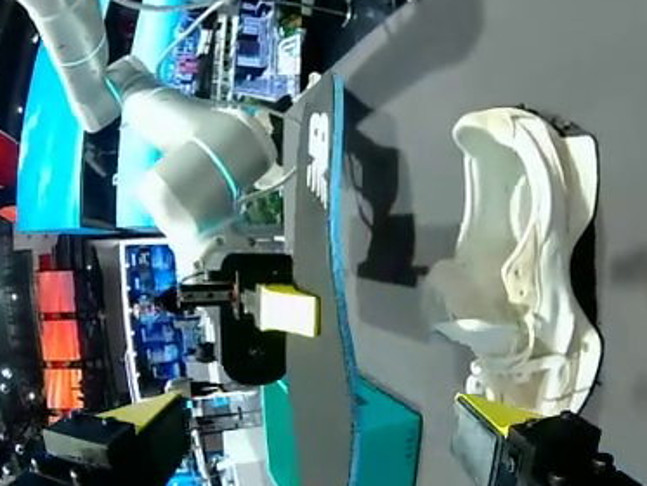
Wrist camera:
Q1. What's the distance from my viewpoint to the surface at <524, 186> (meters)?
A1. 0.281 m

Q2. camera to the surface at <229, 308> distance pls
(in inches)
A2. 11.1 in

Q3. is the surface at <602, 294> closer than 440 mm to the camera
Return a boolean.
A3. true

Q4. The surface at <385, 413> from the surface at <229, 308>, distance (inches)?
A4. 12.3 in

